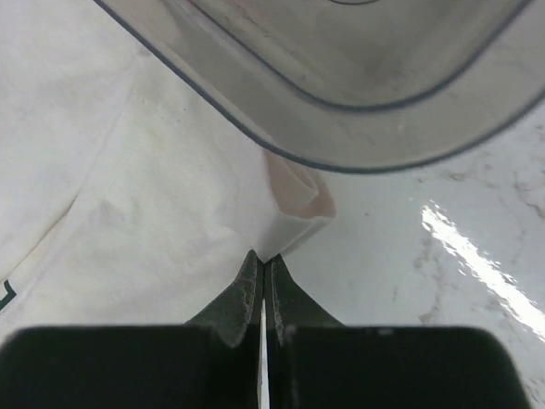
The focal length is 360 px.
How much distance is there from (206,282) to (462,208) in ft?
0.402

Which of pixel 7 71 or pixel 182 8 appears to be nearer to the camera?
pixel 182 8

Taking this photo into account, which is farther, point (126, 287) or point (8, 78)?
point (8, 78)

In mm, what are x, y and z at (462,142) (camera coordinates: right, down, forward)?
(78, -25, 148)

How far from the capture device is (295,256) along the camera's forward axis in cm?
16.9

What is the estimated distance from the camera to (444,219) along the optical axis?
0.495 ft

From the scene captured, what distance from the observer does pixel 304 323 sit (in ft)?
0.256

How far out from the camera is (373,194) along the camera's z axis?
6.24 inches

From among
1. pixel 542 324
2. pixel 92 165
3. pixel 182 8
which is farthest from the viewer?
pixel 92 165

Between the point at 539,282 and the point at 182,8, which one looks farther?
the point at 182,8

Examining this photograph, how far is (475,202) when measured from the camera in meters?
0.148

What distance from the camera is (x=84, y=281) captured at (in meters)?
0.203

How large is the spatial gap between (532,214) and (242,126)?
125 millimetres

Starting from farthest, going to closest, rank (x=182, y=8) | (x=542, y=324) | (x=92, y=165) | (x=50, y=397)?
1. (x=92, y=165)
2. (x=182, y=8)
3. (x=542, y=324)
4. (x=50, y=397)

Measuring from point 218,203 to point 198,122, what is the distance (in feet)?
0.137

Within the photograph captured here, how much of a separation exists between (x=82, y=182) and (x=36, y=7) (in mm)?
106

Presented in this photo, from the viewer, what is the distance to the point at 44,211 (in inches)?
8.28

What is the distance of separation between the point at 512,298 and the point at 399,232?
0.166 ft

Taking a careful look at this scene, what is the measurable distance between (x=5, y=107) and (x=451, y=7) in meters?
0.247

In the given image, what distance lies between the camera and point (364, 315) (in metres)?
0.161

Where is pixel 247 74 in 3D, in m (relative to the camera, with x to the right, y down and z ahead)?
(-0.011, -0.058, 0.161)

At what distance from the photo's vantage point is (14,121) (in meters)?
0.216

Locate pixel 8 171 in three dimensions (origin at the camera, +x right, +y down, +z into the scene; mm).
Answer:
(-161, -20, 218)
